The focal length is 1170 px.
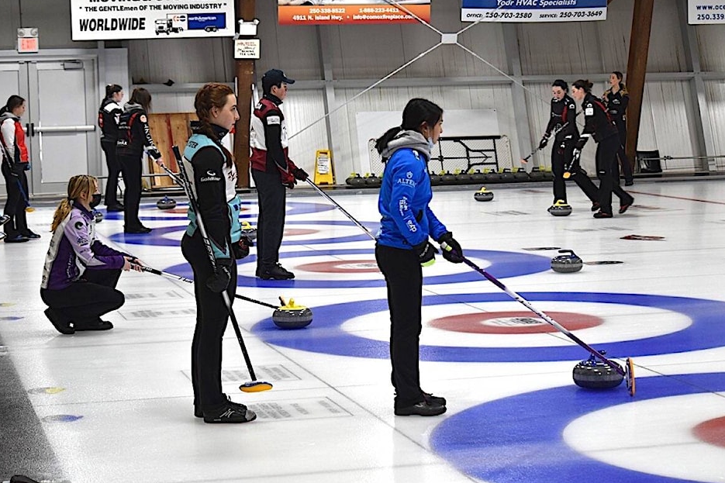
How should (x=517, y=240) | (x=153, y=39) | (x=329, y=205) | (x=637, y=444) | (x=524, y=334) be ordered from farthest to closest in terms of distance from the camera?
(x=153, y=39), (x=329, y=205), (x=517, y=240), (x=524, y=334), (x=637, y=444)

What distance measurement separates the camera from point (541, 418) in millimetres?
5440

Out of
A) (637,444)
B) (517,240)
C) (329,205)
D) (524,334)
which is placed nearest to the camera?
(637,444)

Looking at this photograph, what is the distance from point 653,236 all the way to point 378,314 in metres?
5.95

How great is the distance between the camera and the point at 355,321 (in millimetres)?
8367

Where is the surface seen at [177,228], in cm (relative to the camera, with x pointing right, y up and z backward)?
(-254, 18, -1617)

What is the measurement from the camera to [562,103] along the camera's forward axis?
52.3ft

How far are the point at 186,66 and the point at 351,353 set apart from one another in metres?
18.3

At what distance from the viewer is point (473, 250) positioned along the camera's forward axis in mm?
12835

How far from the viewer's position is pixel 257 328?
320 inches

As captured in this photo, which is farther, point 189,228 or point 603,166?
point 603,166

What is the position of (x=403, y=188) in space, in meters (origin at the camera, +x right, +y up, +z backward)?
(0.19, 0.24, -5.36)

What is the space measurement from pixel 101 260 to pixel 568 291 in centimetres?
382

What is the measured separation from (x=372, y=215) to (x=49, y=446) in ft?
42.2

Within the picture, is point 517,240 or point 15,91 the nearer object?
point 517,240

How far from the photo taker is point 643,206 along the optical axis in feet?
59.3

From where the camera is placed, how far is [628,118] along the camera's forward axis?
966 inches

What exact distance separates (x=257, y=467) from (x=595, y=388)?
2.01 m

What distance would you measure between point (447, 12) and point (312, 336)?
1960 centimetres

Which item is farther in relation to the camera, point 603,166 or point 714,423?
point 603,166

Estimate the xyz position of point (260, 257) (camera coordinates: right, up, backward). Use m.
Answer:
(-0.92, -0.14, -10.69)

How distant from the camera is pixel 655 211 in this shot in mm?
17215

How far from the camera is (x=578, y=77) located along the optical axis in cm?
2658
